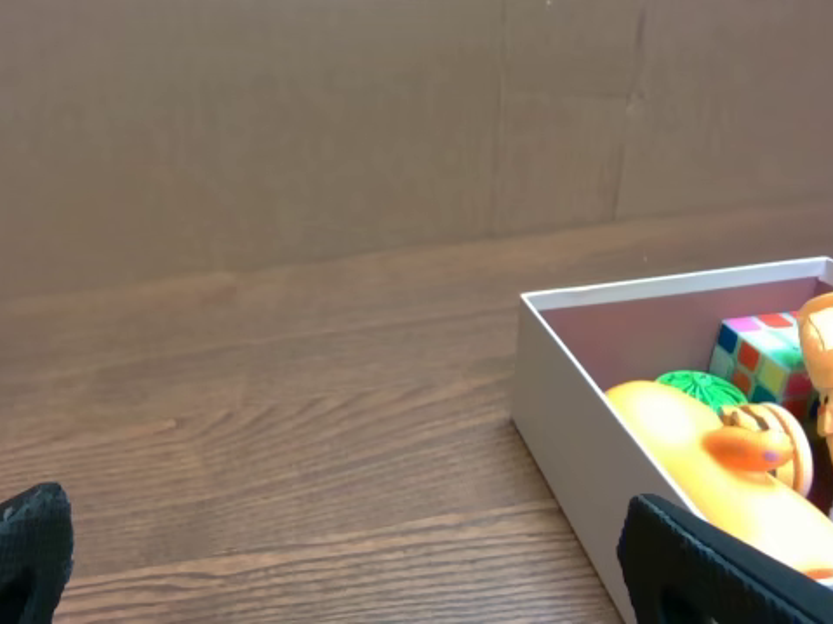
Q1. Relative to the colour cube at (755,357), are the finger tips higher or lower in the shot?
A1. Lower.

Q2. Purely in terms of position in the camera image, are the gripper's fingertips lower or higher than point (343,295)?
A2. Lower.

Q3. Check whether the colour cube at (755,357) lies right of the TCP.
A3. Yes.

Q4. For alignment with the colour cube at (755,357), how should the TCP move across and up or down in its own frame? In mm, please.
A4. 233 mm to the right and 92 mm down.

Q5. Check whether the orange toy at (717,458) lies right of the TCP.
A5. Yes.

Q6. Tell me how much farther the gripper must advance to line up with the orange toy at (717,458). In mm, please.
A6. 117 mm.

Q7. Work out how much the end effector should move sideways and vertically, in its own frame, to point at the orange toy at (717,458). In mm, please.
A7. 157 mm to the right and 88 mm down.

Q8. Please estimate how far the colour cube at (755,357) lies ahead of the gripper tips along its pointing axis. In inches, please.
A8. 8.2 in.

